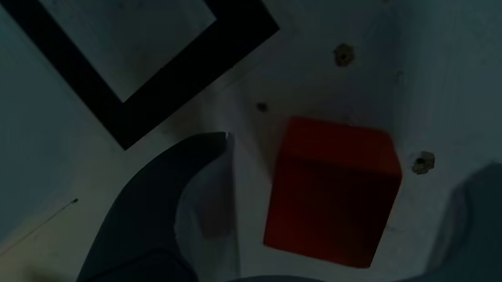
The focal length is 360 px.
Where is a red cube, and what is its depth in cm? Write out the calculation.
Pixel: (333, 189)
Opposite edges: (273, 176), (392, 205)
Apparent size = √((392 − 273)² + (205 − 176)²) = 122 px
True size ≈ 3.7 cm
Distance from the camera = focal length × true size / apparent size = 360 × 3.7 / 122 = 10.9 cm
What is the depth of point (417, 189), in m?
0.148
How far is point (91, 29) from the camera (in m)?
0.155
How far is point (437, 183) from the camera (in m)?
0.145
